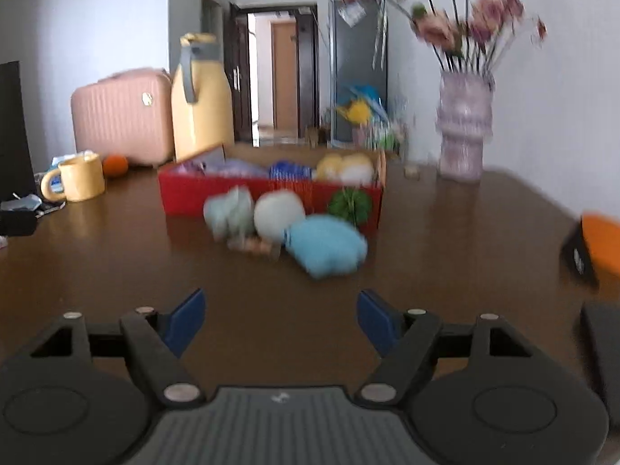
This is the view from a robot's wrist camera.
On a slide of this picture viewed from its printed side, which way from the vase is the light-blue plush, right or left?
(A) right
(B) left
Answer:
(B)
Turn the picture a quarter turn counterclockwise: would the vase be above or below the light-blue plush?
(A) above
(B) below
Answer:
(A)
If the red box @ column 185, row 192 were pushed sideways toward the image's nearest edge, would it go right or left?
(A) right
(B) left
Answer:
(B)
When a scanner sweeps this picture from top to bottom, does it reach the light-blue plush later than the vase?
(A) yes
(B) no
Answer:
(A)
